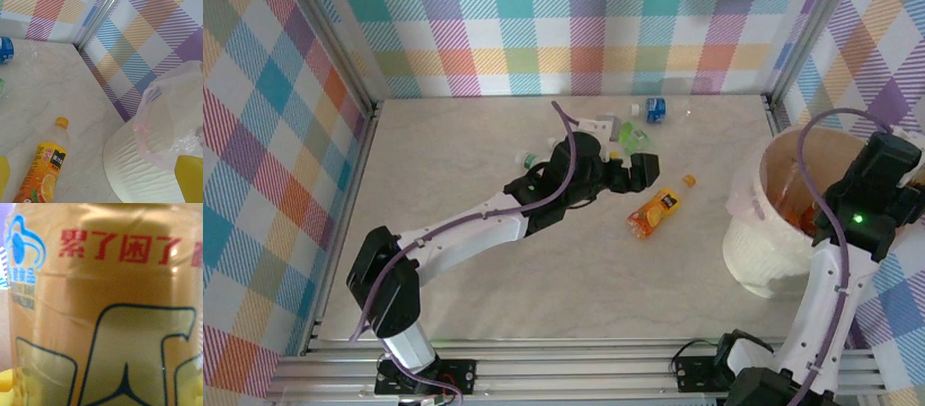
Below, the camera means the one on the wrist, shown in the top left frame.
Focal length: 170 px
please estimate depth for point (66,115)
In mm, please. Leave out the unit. 452
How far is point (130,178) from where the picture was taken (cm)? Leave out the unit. 35.8
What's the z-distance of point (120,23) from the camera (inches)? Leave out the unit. 24.1
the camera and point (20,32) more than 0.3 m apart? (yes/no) yes
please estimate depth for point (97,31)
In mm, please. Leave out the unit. 678
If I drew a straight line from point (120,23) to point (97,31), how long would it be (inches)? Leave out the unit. 4.3
